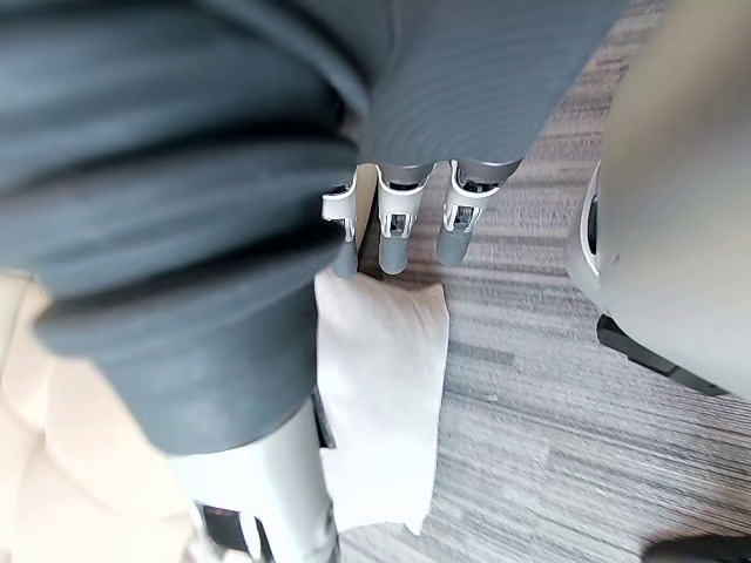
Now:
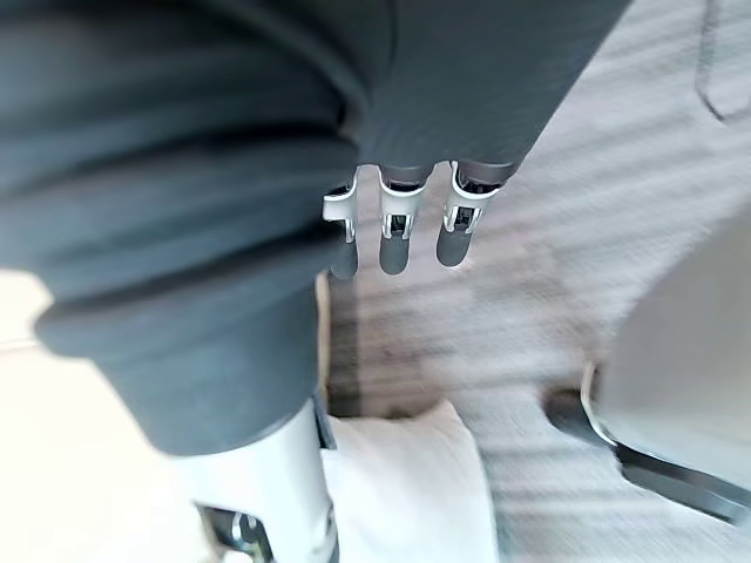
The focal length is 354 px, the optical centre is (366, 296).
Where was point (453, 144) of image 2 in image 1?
on the gripper
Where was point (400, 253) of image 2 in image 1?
on the gripper
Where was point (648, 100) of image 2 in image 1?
out of view
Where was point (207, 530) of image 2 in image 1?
on the gripper
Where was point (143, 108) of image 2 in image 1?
on the gripper
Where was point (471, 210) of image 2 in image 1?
on the gripper
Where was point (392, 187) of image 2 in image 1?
on the gripper
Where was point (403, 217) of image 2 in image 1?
on the gripper
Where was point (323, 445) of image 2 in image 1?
on the gripper
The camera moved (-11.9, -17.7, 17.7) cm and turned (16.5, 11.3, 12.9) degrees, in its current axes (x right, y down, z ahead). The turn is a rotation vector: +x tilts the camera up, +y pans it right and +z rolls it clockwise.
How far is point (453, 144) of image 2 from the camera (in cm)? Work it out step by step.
Match in image 1: it moves with the camera, so can't triangulate
Depth: about 8.4 cm
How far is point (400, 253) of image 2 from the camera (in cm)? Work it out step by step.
Match in image 1: it moves with the camera, so can't triangulate
Depth: about 18.1 cm
